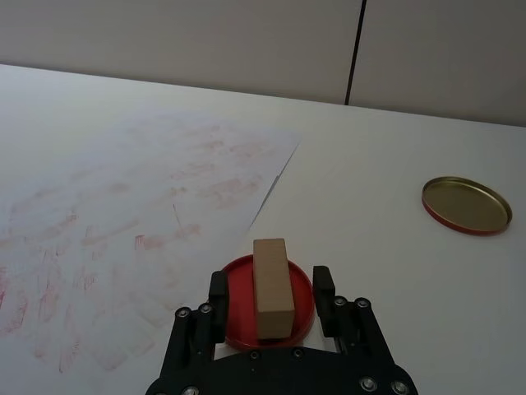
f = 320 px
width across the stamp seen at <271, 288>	1.9 cm.
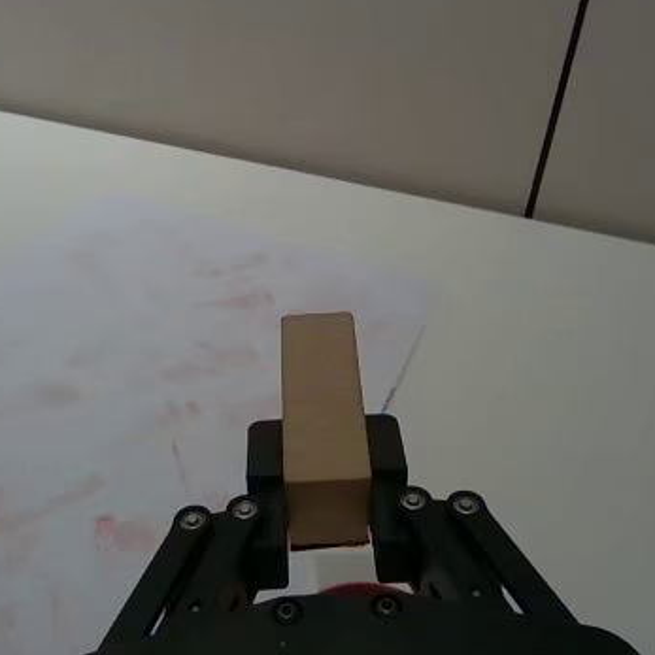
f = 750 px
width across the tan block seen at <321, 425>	1.9 cm.
